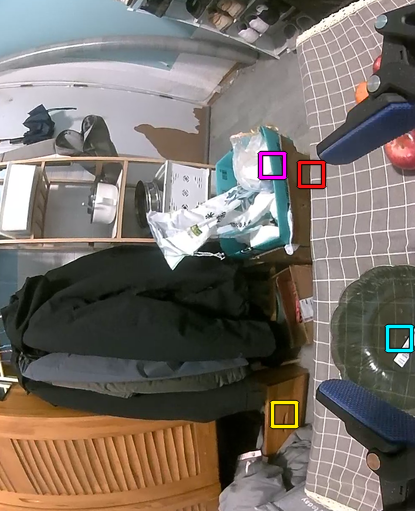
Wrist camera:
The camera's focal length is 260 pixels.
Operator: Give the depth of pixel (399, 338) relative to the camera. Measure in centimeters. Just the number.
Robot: 31.3
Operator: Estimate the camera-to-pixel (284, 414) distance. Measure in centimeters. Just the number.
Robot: 82.0
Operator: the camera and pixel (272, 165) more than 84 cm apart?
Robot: no
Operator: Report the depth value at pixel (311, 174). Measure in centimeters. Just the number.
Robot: 47.4
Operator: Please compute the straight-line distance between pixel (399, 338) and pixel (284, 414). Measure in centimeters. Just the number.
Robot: 69.3
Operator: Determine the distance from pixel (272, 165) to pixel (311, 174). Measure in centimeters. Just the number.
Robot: 19.0
